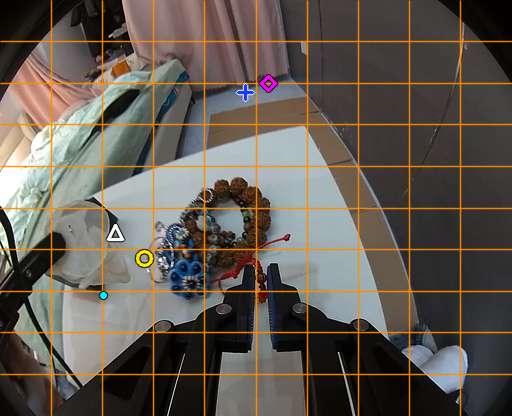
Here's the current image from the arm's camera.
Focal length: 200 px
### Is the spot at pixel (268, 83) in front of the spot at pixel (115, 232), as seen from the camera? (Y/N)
N

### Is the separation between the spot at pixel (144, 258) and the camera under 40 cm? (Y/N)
Y

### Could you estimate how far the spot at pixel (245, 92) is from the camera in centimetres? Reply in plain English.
That's 126.4 cm.

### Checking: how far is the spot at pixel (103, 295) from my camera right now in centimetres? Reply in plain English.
Its depth is about 18.1 cm.

